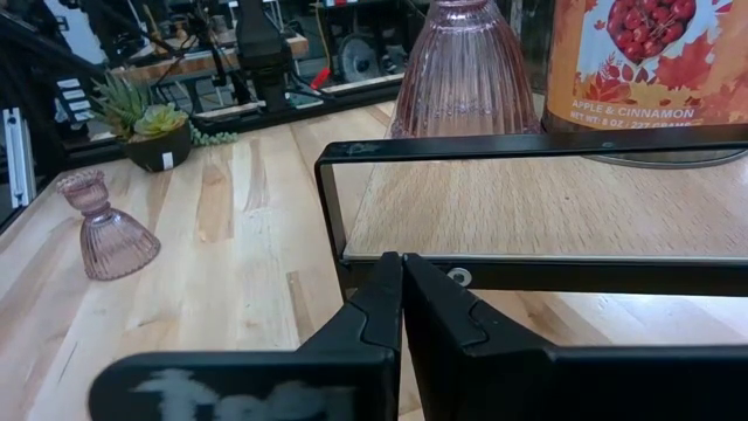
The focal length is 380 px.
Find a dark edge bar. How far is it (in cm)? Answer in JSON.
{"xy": [516, 276], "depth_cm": 11.2}
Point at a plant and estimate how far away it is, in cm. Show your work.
Pixel: (123, 103)
Endpoints: (104, 122), (128, 82)
Size in pixels = √((128 − 104)² + (122 − 82)²) = 47 px
Physical size ≈ 6.9 cm
Distance from the camera = focal length × physical size / size in pixels = 380 × 6.9 / 47 = 55.8 cm
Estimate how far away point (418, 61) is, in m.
0.171
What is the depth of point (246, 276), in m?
0.341
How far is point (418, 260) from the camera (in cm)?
10.1
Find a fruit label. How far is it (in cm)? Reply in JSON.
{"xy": [650, 54], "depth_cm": 12.1}
